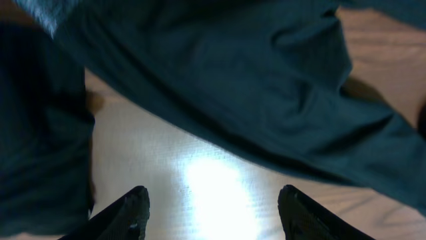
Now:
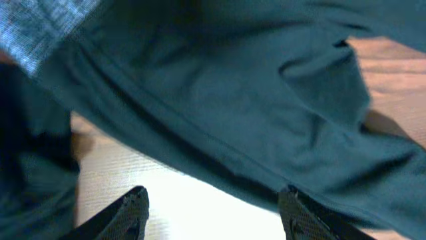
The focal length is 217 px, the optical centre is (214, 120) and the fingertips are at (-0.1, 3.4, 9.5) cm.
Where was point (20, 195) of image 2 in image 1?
[46, 140]
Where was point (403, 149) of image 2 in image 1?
[381, 113]
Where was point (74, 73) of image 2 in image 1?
[87, 35]
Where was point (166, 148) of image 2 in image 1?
[170, 108]
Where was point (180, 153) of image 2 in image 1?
[182, 113]
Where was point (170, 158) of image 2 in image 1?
[174, 117]
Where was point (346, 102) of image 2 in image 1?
[331, 69]
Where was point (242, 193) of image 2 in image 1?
[240, 150]
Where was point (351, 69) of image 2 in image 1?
[337, 38]
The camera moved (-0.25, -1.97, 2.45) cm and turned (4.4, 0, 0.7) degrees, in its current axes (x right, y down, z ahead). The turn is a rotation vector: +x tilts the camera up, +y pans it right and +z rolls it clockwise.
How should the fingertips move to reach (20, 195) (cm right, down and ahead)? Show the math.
Same point in image 1: (46, 140)
Lens distortion: small
Corrected for the turn = (46, 140) rotated by (-4.4, 0, -0.7) degrees = (45, 159)
Shift in y = 159 - 195 = -36 px
Pixels from centre = 159 - 120 = 39 px
Depth = (focal length * move down - pixels from centre * move ahead) / shift = (217 * (-1.97) - 39 * 2.45) / (-36) = (-427.49 - 95.55) / (-36) = -523.04 / (-36) = 14.5 cm
Right of the camera: about -13.2 cm
Down from the camera: about 5.1 cm
From the fingertips = (right, down, depth) - fingertips = (-13.2, 5.1, 14.5) - (-0.1, 3.4, 9.5) = (-13.1, 1.7, 5.0) cm
Would closing now pinch that exact spot? no
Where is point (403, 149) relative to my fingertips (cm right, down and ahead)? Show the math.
Same point in image 1: (381, 113)
Lens distortion: small
Corrected for the turn = (381, 113) rotated by (-4.4, 0, -0.7) degrees = (381, 128)
Shift in x = 381 - 403 = -22 px
Pixels from centre = 381 - 214 = 167 px
Depth = (focal length * move right - pixels from centre * move ahead) / shift = (217 * (-0.25) - 167 * 2.45) / (-22) = (-54.25 - 409.15) / (-22) = -463.4 / (-22) = 21.1 cm
Right of the camera: about 18.6 cm
Down from the camera: about 2.8 cm
From the fingertips = (right, down, depth) - fingertips = (18.6, 2.8, 21.1) - (-0.1, 3.4, 9.5) = (18.7, -0.6, 11.6) cm
Would closing now pinch that exact spot? no
